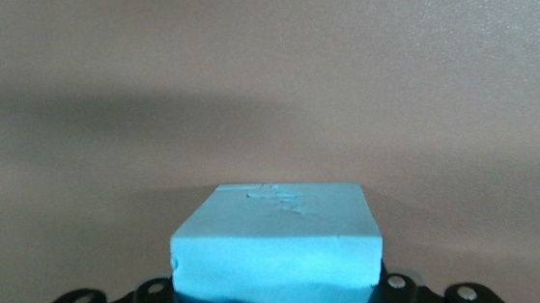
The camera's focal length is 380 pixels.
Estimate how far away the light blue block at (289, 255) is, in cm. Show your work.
Real size ≈ 6.0 cm
Edges: (172, 263), (382, 250)
Size in pixels = √((382 - 172)² + (263 - 250)²) = 210 px
Distance = focal length · real size / size in pixels = 380 · 6.0 / 210 = 10.9 cm
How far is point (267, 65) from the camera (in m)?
0.159
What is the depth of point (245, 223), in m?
0.117
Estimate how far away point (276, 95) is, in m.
0.160
